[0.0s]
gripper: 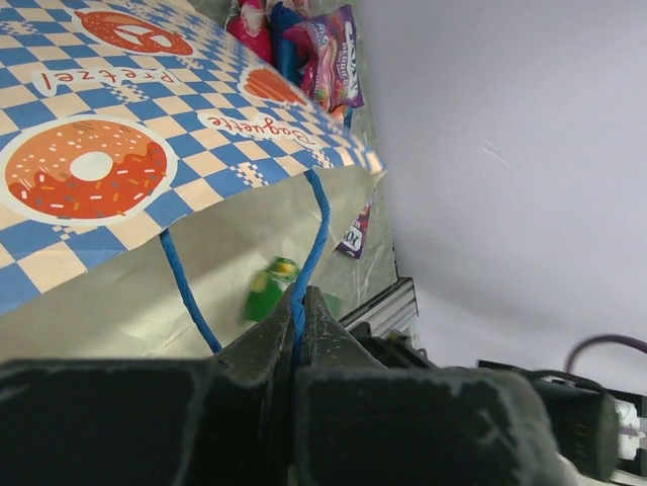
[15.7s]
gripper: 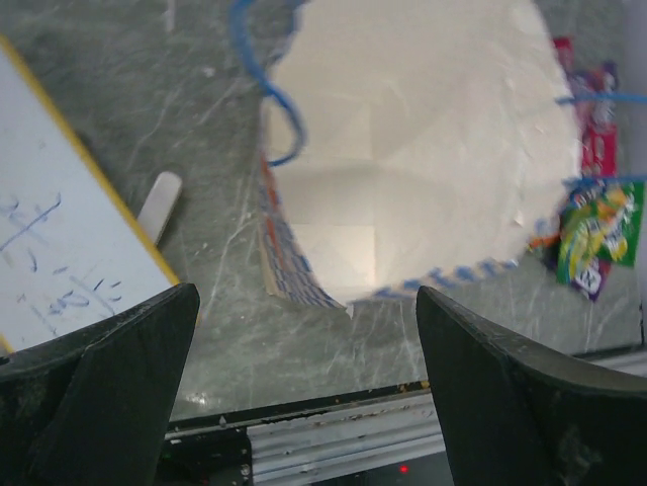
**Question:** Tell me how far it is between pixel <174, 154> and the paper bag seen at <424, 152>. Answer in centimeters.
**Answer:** 31.3 cm

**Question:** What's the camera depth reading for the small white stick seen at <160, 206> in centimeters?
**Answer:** 44.3 cm

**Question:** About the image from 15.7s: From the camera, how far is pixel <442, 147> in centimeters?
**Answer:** 47.2 cm

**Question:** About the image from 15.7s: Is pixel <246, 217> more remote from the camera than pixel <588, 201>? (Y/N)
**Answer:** N

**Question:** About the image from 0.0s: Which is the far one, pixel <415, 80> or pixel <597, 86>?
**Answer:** pixel <415, 80>

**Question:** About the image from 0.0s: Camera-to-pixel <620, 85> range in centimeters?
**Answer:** 56.8 cm

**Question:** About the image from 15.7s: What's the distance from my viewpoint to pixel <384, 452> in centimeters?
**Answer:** 56.1 cm

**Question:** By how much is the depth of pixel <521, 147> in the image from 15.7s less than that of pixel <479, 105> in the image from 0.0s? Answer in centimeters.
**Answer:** 31.9 cm

